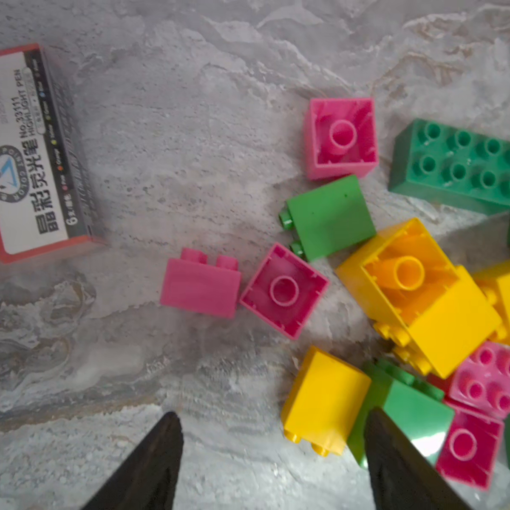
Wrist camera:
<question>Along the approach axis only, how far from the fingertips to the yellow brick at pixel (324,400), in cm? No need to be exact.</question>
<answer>4</answer>
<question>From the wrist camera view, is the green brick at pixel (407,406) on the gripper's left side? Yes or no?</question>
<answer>no</answer>
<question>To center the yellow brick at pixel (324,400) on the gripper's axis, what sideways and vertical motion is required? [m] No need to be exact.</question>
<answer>right 0.03; down 0.03</answer>
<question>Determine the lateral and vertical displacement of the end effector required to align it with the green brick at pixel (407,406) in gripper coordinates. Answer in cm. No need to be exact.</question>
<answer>right 6; down 2</answer>
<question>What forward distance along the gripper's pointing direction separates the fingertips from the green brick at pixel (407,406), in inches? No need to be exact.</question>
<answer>1</answer>
